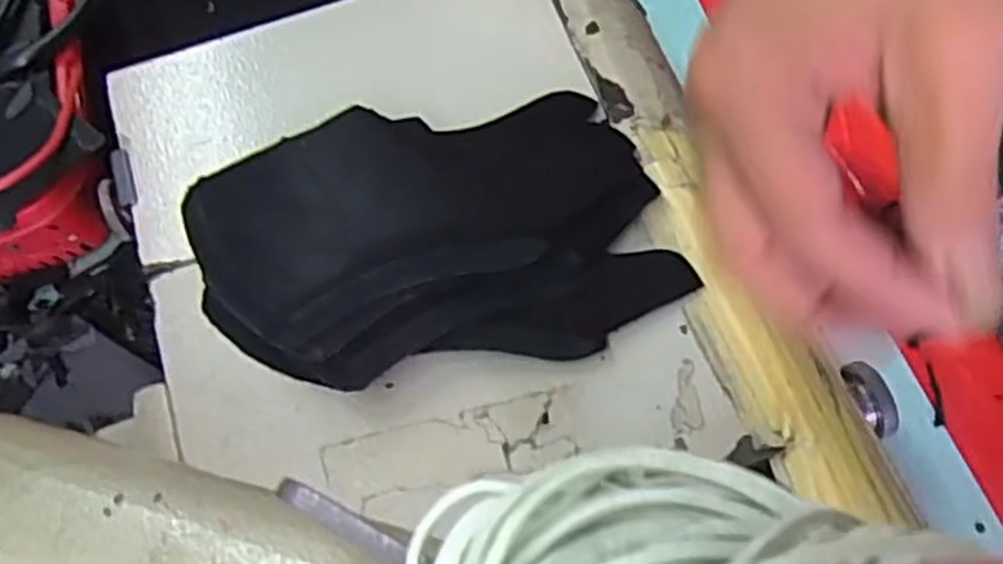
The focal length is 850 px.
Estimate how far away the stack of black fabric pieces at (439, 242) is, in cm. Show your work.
Endpoints: (193, 252), (657, 188)
Real size ~ 15.6 cm
Size in pixels = sqrt((657 - 193)**2 + (252 - 188)**2) = 468 px
Distance = focal length * real size / size in pixels = 850 * 15.6 / 468 = 28.3 cm
